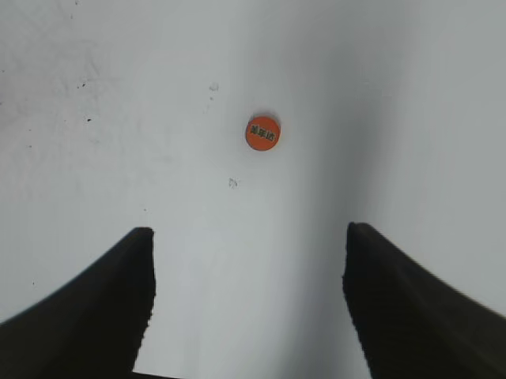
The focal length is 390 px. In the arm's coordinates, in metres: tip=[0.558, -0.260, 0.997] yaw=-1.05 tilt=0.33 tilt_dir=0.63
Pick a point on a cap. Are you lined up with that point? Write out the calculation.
Cap: pixel (262, 133)
Where the gripper would land: (255, 180)
Error right in the picture ≈ 0.006 m
Error up in the picture ≈ 0.041 m
Picture right, in the arm's axes = (cos(yaw), sin(yaw)) = (cos(-1.05), sin(-1.05)) = (0.498, -0.867)
Picture up, in the arm's axes = (-sin(yaw), cos(yaw)) = (0.867, 0.498)
Move = error right × picture right + error up × picture up = 0.006 × (0.498, -0.867) + 0.041 × (0.867, 0.498) = (0.039, 0.015) m
New position = tip + move = (0.558, -0.260) + (0.039, 0.015) = (0.597, -0.245) m
Distance to move = √(0.039² + 0.015²) = 0.042 m
Lined up (within 0.02 m)? 0.042 ≥ 0.02, so no
